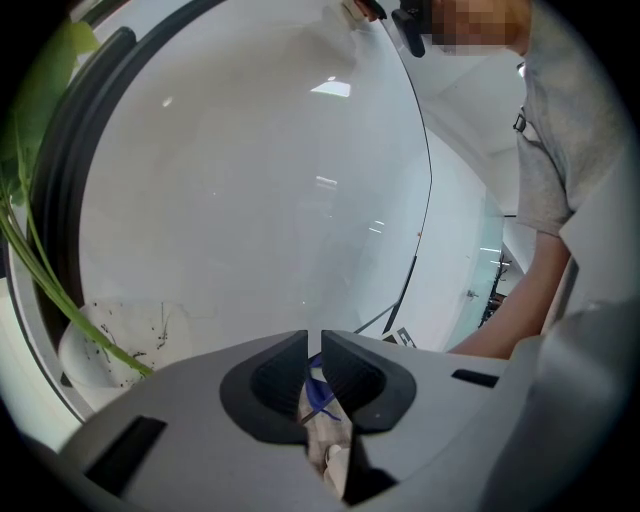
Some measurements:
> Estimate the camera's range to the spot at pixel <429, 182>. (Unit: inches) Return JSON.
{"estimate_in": 32.0}
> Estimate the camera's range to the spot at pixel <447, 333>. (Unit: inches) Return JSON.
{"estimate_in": 59.2}
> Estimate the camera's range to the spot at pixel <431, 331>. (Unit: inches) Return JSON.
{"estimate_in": 56.4}
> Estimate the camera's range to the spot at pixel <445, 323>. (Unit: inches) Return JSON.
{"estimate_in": 57.6}
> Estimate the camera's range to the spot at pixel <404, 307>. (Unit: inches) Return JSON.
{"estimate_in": 50.5}
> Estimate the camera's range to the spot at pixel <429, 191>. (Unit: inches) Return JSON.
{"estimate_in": 34.1}
